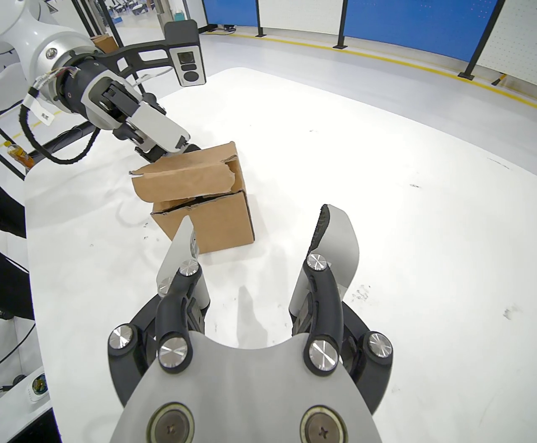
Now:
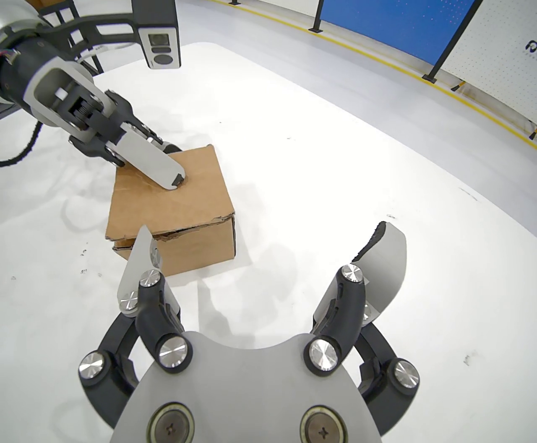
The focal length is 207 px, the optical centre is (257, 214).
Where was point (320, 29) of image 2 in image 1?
[345, 45]
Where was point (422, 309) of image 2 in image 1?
[451, 267]
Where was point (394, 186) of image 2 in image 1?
[417, 160]
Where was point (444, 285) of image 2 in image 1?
[475, 246]
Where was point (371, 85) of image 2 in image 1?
[401, 89]
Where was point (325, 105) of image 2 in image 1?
[344, 101]
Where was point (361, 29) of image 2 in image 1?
[386, 38]
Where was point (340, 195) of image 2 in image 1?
[361, 172]
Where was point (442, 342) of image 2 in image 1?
[476, 297]
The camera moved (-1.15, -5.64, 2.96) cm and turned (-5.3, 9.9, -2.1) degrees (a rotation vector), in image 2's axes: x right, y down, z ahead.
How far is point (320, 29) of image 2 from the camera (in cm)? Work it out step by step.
In image 1: (345, 45)
Lens distortion: too large to triangulate
Estimated depth ≈ 216.9 cm
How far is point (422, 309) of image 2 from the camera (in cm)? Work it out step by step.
In image 1: (451, 267)
Lens distortion: too large to triangulate
Estimated depth ≈ 19.7 cm
